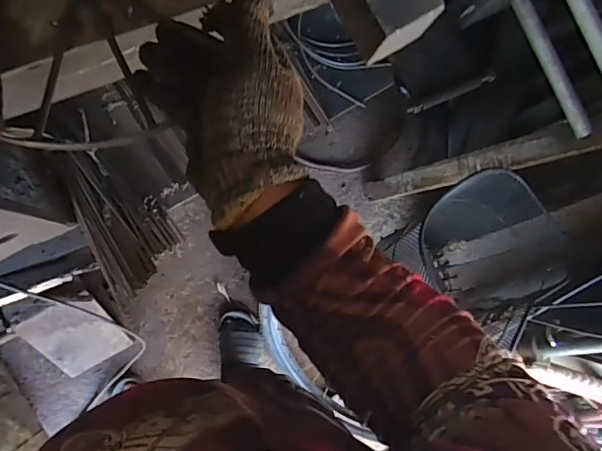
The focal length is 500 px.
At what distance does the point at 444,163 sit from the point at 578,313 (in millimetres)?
512

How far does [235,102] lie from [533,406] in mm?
240

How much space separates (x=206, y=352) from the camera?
1.263m

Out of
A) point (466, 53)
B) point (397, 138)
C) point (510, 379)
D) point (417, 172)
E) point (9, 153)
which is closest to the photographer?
point (510, 379)

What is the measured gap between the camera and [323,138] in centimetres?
132.0

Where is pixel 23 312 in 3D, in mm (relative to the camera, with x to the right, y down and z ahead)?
(-548, 172, 989)

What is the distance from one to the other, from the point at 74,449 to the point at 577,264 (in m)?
0.932

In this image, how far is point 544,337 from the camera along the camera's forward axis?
0.737m

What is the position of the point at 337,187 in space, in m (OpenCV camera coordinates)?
(0.099, -0.102, 1.346)

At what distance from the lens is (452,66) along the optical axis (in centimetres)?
107.7

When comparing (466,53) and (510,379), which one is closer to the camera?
(510,379)

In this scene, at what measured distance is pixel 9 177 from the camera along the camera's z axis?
0.795m

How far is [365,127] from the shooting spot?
1.303m

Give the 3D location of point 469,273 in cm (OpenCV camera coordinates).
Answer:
(40.1, 11.5, 117.0)

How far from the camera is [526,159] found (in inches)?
39.16

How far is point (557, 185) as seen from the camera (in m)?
1.045

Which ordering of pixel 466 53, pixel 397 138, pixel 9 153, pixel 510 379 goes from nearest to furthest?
pixel 510 379
pixel 9 153
pixel 466 53
pixel 397 138

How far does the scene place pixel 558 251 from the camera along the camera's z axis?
946 millimetres

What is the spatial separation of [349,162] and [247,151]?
1061 mm

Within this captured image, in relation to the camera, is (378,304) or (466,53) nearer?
(378,304)

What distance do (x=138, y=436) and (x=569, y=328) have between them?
2.081 feet

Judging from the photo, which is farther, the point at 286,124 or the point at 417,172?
the point at 417,172

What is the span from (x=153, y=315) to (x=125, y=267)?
450 mm
